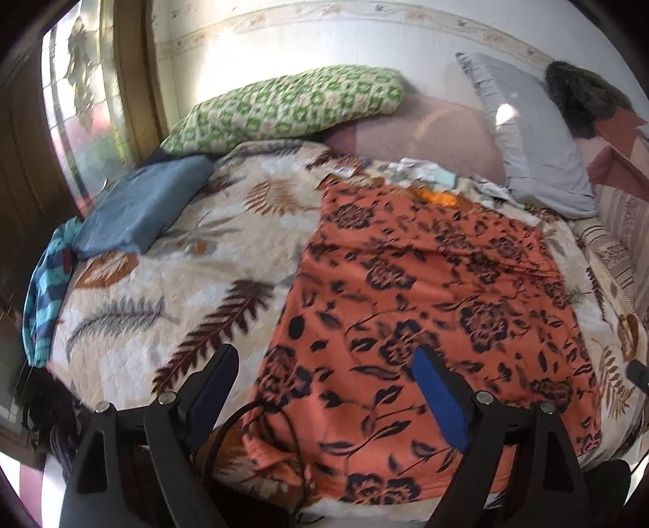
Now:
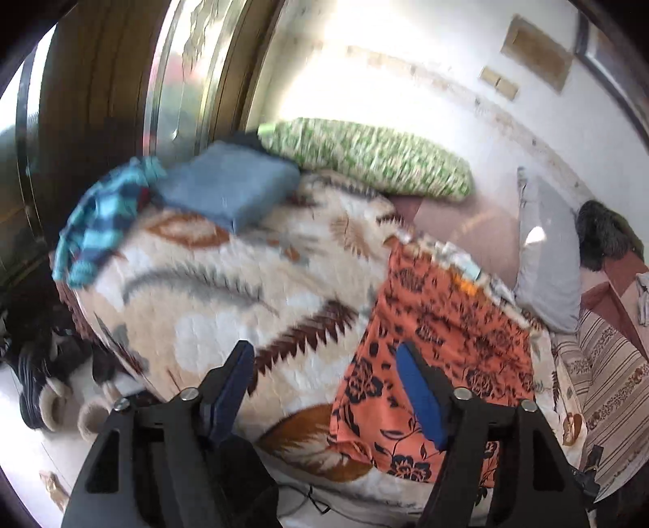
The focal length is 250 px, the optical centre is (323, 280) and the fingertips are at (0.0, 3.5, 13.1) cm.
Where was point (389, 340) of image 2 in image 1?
[320, 307]
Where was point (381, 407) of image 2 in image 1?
[314, 411]
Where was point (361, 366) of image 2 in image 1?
[276, 358]
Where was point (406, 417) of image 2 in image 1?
[357, 417]
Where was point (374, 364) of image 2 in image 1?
[298, 348]
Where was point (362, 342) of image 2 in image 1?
[278, 323]
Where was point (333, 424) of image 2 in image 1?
[251, 445]
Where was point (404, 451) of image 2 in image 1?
[362, 467]
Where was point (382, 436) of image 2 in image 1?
[322, 452]
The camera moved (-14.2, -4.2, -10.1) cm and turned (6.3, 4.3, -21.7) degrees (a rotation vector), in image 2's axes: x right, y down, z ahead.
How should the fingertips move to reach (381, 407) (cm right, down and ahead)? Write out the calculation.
Match in image 1: (314, 411)
Lens distortion: too large to triangulate
Depth ≈ 27.8 cm
Right of the camera ≈ 7.2 cm
Down from the camera ≈ 16.0 cm
From the fingertips = (right, down, depth) - fingertips = (7.2, 16.0, 27.8) - (0.0, 3.5, 13.1) = (7.2, 12.5, 14.7) cm
Between the fingers? no
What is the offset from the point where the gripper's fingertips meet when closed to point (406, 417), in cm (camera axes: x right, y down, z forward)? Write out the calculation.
Match in image 1: (357, 417)
Lens distortion: too large to triangulate
Depth ≈ 27.0 cm
Right of the camera ≈ 10.5 cm
Down from the camera ≈ 17.5 cm
From the fingertips = (right, down, depth) - fingertips = (10.5, 17.5, 27.0) - (0.0, 3.5, 13.1) = (10.5, 14.0, 13.9) cm
Between the fingers? no
